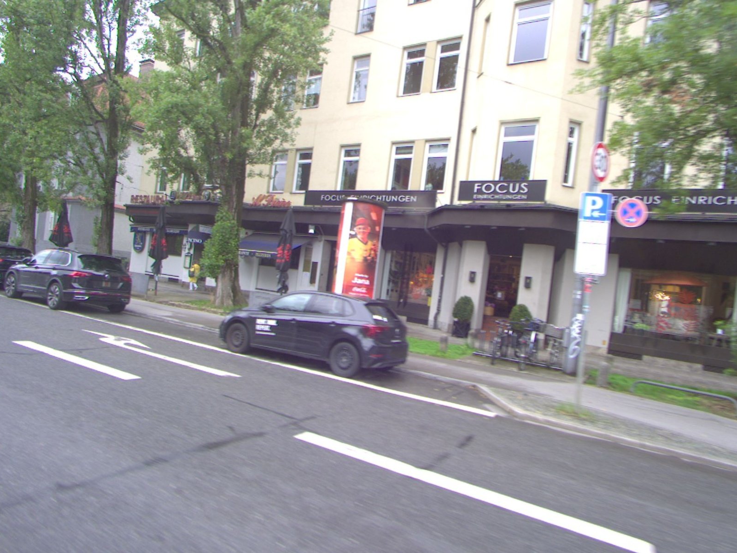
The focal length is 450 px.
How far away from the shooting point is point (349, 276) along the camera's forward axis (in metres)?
14.3

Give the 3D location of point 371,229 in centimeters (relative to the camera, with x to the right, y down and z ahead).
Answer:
(12, -141, 1436)

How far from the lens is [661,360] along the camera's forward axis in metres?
14.5

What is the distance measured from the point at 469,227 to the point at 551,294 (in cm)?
386

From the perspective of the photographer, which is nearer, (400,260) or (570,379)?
(570,379)

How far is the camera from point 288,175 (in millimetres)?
24614

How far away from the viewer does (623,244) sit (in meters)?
15.1

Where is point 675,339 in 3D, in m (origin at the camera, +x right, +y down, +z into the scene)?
(11.24, 2.23, 16.06)

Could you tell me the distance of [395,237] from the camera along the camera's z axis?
2032 centimetres

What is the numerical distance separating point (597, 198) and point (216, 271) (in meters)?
13.7

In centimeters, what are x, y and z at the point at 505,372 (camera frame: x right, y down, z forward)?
(308, 208, 1006)

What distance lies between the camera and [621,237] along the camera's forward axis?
14.4 metres

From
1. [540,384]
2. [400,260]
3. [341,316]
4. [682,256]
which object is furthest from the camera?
[400,260]

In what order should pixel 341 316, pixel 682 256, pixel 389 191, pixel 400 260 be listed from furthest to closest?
pixel 400 260 → pixel 389 191 → pixel 682 256 → pixel 341 316

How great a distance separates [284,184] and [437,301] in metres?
12.6

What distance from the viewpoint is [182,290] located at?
25.1 meters

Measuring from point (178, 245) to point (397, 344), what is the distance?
99.0ft

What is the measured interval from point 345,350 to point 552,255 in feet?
34.0

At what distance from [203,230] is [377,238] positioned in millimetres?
13643

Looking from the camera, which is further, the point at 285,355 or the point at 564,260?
the point at 564,260

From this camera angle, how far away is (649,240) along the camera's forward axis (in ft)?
47.2

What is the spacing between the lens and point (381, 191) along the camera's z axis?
2115 centimetres
